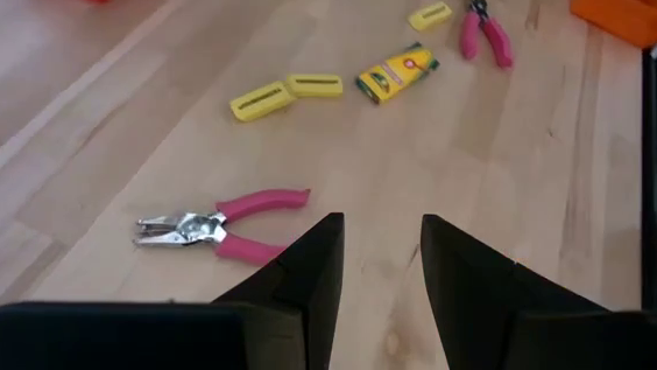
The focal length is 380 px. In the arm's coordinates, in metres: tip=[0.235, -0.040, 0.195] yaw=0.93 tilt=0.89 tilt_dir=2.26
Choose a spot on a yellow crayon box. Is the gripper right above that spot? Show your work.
Yellow crayon box: at (408, 67)
Going straight down, the gripper lands at: (282, 317)
Gap right in the picture ≈ 0.115 m
Gap up in the picture ≈ 0.260 m
Picture right, in the arm's axes = (cos(yaw), sin(yaw)) = (cos(0.93), sin(0.93)) = (0.598, 0.802)
Picture up, in the arm's axes = (-sin(yaw), cos(yaw)) = (-0.802, 0.598)
Move = gap right * picture right + gap up * picture up = 0.115 * (0.598, 0.802) + 0.260 * (-0.802, 0.598) = (-0.140, 0.248) m
New position = tip + move = (0.235, -0.040) + (-0.140, 0.248) = (0.095, 0.208) m
Length of the move = sqrt((-0.140)^2 + 0.248^2) = 0.285 m
Lined up (within 0.02 m)? 0.285 >= 0.02, so no
